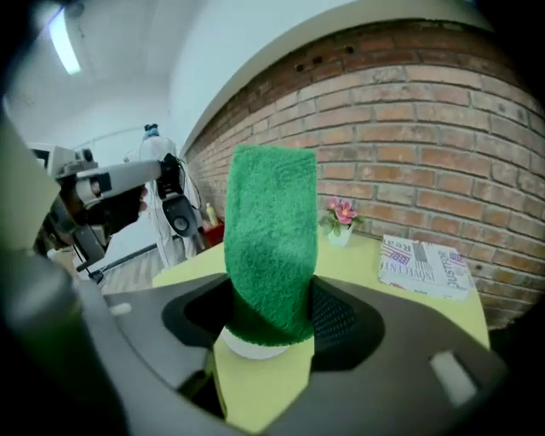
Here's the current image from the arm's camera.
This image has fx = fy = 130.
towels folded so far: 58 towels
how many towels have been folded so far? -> 58 towels
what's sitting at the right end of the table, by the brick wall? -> a folded newspaper
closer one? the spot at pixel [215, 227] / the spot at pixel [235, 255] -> The spot at pixel [235, 255]
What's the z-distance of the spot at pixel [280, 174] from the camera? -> Approximately 8.0 centimeters
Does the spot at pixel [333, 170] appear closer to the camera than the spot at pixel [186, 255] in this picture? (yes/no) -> Yes
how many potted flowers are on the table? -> there's one potted flower on the table.
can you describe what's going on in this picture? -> a gripper is holding a green cloth over a yellow-green table, with a potted flower and a newspaper near a brick wall and a robot arm off to the left.
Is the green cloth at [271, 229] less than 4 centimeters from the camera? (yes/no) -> No
